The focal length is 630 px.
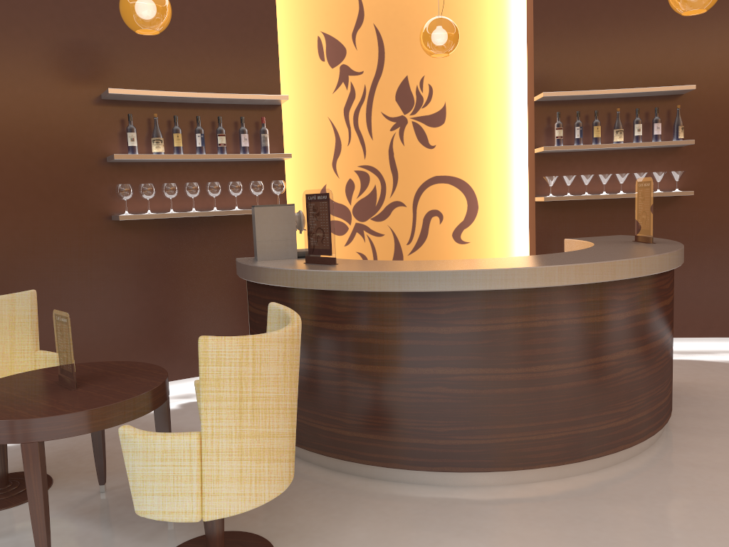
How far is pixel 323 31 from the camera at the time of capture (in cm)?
588

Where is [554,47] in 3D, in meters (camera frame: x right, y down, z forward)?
(1.65, -1.96, 5.46)

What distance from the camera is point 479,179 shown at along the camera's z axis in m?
6.28

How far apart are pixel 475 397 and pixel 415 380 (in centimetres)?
30

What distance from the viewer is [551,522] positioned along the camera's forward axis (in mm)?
2781

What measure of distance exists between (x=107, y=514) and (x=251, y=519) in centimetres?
72

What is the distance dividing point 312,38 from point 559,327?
3.99m

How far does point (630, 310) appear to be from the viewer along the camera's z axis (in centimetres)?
325

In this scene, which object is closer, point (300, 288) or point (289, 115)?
point (300, 288)

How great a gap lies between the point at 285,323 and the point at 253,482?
0.65 m

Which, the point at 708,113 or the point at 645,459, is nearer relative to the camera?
the point at 645,459

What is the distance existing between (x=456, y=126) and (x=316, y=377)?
12.0 ft

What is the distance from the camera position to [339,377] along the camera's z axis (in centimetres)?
327

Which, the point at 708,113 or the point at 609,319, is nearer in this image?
the point at 609,319

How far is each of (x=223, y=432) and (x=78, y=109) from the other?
324 cm

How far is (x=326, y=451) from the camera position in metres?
3.38

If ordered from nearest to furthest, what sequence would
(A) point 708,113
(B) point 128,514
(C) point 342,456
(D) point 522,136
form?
(B) point 128,514 < (C) point 342,456 < (A) point 708,113 < (D) point 522,136

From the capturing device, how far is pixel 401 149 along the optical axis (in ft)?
20.1

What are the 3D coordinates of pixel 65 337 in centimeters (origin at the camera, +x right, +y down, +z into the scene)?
(-131, 28, 277)

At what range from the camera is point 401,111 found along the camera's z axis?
20.0ft

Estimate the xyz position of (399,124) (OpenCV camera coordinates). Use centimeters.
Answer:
(33, -143, 609)

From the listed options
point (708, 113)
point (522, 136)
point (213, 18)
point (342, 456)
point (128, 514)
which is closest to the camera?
point (128, 514)

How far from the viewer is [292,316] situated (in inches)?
100
